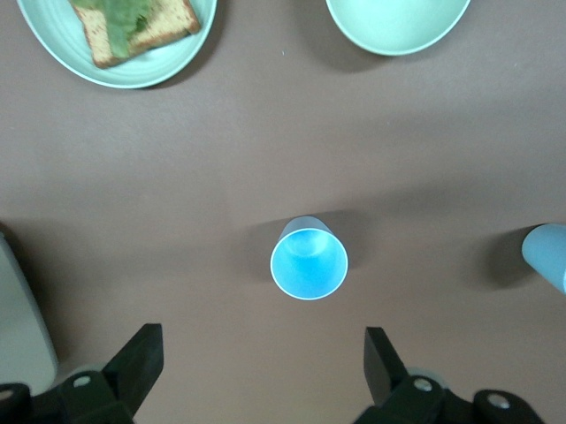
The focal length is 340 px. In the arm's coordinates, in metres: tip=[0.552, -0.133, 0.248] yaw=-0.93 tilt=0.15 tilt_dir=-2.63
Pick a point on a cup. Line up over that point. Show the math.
Cup: at (309, 258)
Going straight down, the gripper lands at: (281, 216)
Error right in the picture: about 0.034 m
Error up in the picture: about -0.053 m
Picture right, in the arm's axes = (cos(yaw), sin(yaw)) = (cos(-0.93), sin(-0.93)) = (0.598, -0.802)
Picture up, in the arm's axes = (-sin(yaw), cos(yaw)) = (0.802, 0.598)
Move = error right * picture right + error up * picture up = 0.034 * (0.598, -0.802) + (-0.053) * (0.802, 0.598) = (-0.022, -0.059) m
New position = tip + move = (0.552, -0.133) + (-0.022, -0.059) = (0.530, -0.192) m
Distance to move = sqrt((-0.022)^2 + (-0.059)^2) = 0.063 m
Lined up before the move (within 0.02 m)? 0.063 >= 0.02, so no
